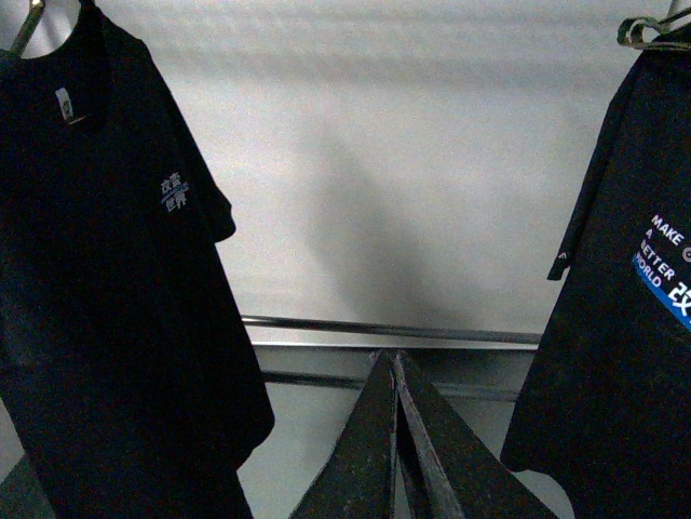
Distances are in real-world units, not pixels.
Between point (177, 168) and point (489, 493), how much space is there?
21.37 inches

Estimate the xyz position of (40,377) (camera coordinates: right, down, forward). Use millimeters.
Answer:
(-194, 72, 271)

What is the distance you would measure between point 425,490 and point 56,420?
0.293 m

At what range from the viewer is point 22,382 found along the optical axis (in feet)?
0.882

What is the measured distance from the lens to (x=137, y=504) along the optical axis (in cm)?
30.8

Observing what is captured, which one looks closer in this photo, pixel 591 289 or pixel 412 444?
pixel 412 444

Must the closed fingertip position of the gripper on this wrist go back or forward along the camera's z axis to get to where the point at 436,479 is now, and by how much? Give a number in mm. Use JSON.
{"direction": "back", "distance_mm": 35}

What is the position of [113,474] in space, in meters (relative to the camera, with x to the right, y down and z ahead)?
(-0.162, 0.146, 0.296)

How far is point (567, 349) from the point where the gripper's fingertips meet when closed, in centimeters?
68.7

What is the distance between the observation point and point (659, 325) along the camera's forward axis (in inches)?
20.73

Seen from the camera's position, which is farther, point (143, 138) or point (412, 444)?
point (143, 138)

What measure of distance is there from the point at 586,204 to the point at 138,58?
23.15 inches

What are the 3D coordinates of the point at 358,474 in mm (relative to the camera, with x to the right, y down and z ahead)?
(2, 31, 64)

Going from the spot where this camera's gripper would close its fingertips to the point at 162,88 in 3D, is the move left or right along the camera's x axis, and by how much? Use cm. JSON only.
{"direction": "left", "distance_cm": 22.5}

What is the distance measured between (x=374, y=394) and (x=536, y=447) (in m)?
0.864

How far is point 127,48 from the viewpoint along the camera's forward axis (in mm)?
452

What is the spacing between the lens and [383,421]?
0.076 metres

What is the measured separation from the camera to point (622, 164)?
534mm

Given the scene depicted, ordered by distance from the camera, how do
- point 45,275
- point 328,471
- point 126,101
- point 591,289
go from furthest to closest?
1. point 591,289
2. point 126,101
3. point 45,275
4. point 328,471

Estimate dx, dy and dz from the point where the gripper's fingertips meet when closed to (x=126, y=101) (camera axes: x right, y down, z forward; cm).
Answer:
(-23.7, -19.4, 34.6)

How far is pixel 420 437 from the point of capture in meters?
0.073

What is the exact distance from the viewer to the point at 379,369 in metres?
0.091

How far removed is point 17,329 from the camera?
0.863 ft

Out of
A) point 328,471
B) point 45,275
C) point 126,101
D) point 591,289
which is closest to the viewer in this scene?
point 328,471

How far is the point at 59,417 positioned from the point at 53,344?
0.161ft

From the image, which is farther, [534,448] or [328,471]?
[534,448]

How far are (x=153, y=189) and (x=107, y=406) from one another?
0.276m
